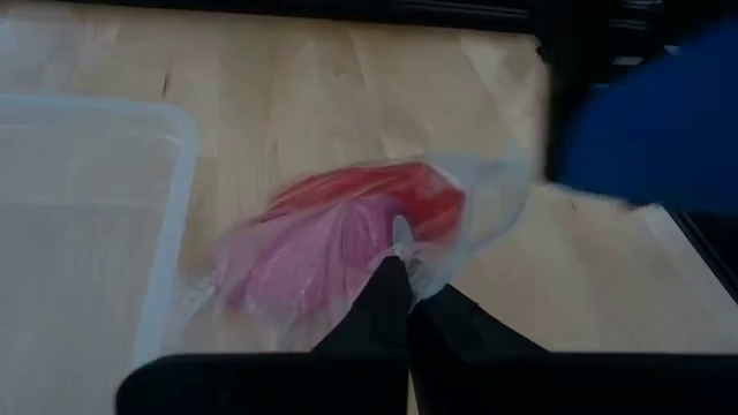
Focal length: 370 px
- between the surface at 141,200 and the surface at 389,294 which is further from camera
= surface at 141,200
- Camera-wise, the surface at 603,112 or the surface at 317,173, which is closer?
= surface at 603,112
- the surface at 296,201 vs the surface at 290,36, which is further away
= surface at 290,36
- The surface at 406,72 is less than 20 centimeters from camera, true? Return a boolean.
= false
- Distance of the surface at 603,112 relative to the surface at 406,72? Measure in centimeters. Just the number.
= 27.9
